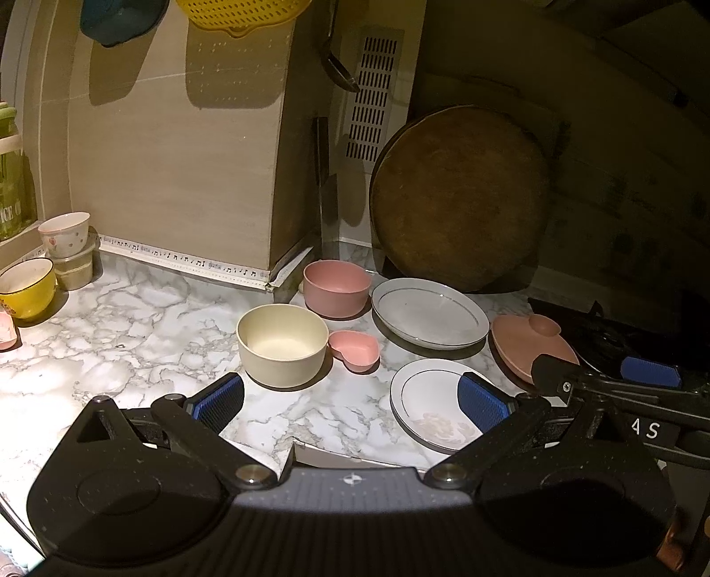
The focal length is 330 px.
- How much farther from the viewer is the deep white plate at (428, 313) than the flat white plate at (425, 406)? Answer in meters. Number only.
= 0.212
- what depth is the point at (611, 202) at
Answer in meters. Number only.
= 0.642
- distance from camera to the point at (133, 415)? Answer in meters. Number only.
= 0.084
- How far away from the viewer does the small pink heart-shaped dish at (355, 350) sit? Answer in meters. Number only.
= 0.468
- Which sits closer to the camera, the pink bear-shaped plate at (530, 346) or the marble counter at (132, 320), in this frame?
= marble counter
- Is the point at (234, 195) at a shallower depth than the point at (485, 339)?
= yes
